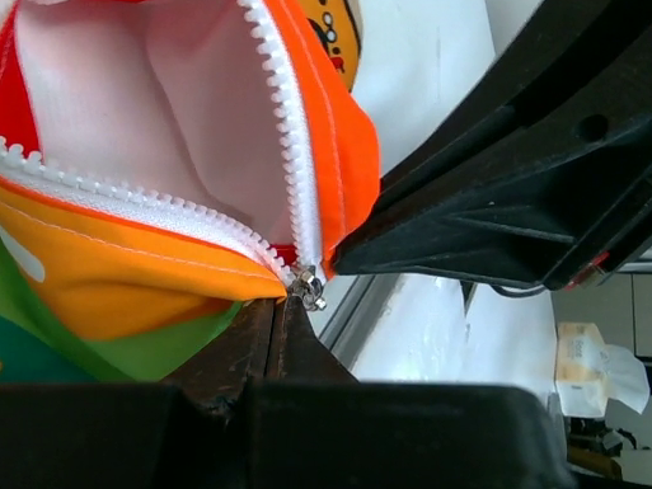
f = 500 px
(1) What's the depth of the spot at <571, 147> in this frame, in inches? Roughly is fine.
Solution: 5
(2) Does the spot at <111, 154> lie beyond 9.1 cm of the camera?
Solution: Yes
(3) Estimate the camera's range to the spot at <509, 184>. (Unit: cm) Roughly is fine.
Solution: 15
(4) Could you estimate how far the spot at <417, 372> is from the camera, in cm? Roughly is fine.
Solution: 36
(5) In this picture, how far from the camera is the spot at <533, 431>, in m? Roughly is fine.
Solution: 0.03
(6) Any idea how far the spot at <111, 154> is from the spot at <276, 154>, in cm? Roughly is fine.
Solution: 6
